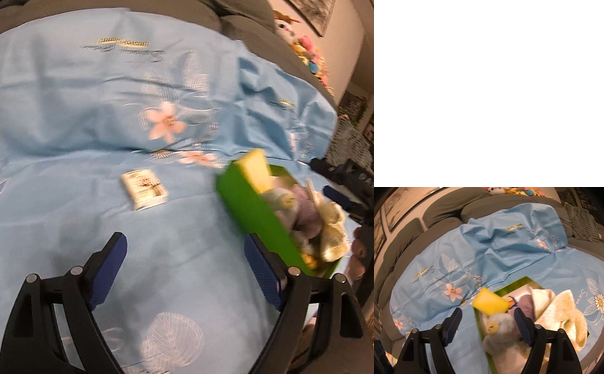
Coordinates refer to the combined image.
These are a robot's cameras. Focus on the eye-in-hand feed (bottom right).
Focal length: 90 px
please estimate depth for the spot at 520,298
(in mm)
194 mm
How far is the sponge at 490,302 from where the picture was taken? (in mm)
233 mm
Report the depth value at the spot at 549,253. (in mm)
420 mm
